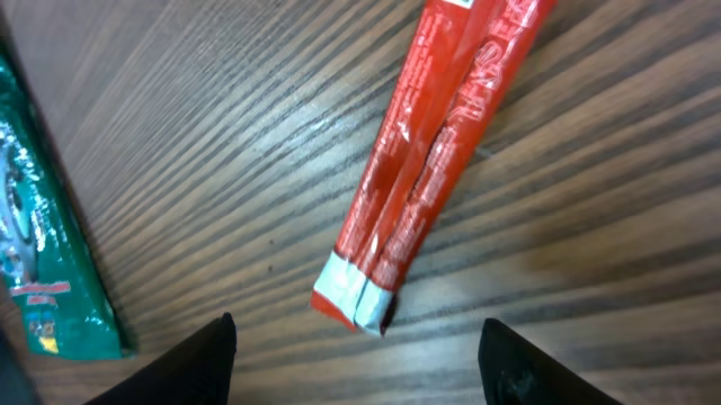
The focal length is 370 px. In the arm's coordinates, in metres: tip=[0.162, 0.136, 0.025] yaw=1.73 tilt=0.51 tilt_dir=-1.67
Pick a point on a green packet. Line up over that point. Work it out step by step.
Green packet: at (53, 286)
Going straight down, the gripper lands at: (397, 287)
Offset right in the image: about -0.253 m
Offset up in the image: about -0.072 m
Image right, in the arm's axes = (cos(yaw), sin(yaw)) = (cos(1.73), sin(1.73)) = (-0.159, 0.987)
Image up, in the arm's axes = (-sin(yaw), cos(yaw)) = (-0.987, -0.159)
Move = offset right * image right + offset up * image up = -0.253 * (-0.159, 0.987) + (-0.072) * (-0.987, -0.159) = (0.111, -0.238) m
New position = tip + move = (0.162, 0.136) + (0.111, -0.238) = (0.273, -0.102) m
Distance to move = sqrt(0.111^2 + (-0.238)^2) = 0.263 m
Lined up to begin with (within 0.02 m)? 0.263 >= 0.02, so no
